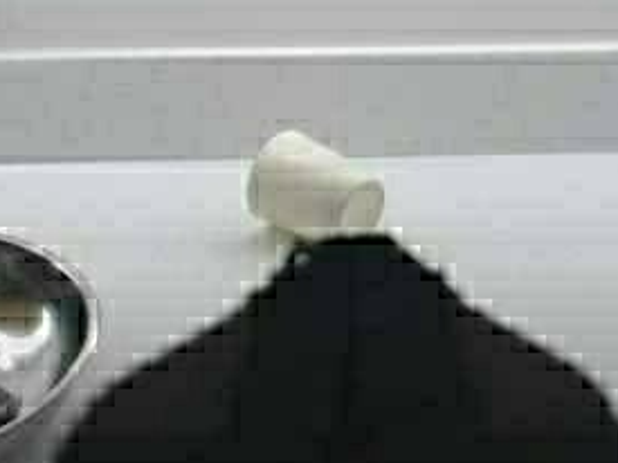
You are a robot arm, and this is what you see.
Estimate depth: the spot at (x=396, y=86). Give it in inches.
43.4in.
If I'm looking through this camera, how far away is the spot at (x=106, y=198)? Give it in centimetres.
Roughly 109.7cm.
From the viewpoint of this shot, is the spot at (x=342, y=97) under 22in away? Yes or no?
no
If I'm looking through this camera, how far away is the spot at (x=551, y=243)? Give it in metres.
It's roughly 1.030m from the lens.
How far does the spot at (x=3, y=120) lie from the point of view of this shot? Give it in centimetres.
The spot at (x=3, y=120) sits about 114.1cm away.
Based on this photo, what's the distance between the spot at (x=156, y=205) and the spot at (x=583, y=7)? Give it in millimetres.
roughly 355mm
